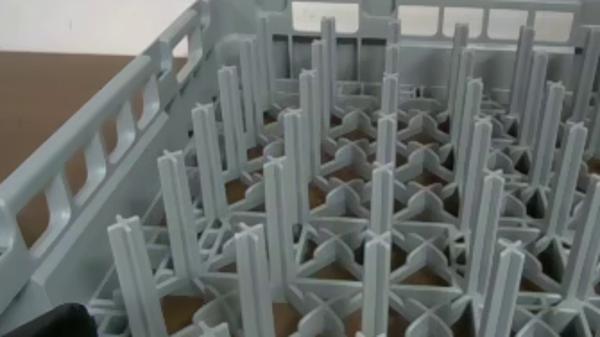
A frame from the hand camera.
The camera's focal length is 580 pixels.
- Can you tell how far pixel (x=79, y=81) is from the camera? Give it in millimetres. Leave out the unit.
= 606
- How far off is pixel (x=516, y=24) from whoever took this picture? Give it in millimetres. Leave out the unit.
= 504
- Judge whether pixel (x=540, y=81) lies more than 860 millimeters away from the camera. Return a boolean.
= false
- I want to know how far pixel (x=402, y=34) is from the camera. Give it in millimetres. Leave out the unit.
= 520
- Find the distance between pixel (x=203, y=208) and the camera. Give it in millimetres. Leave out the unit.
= 376
